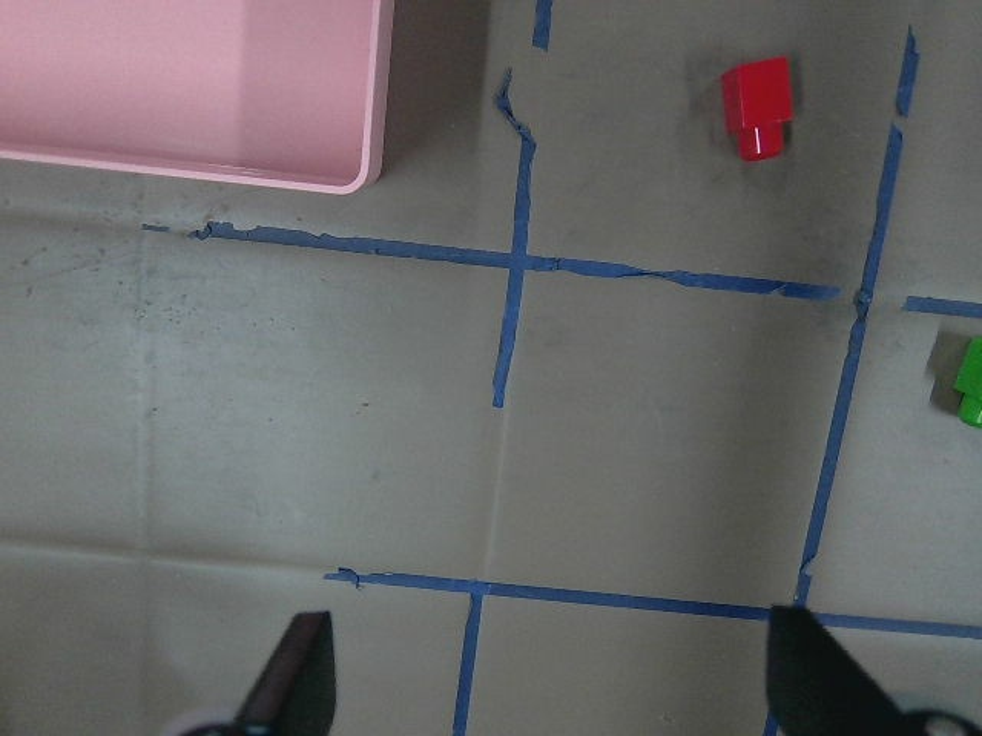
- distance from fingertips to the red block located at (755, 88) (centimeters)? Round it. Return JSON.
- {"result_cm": 38}
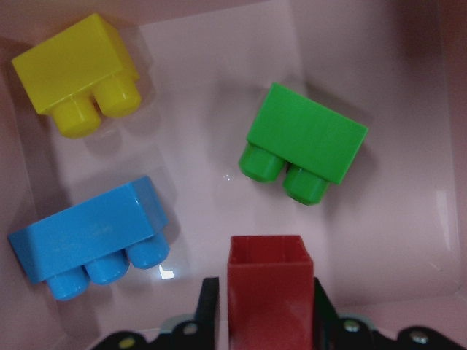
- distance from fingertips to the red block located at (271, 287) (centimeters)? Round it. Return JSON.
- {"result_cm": 3}
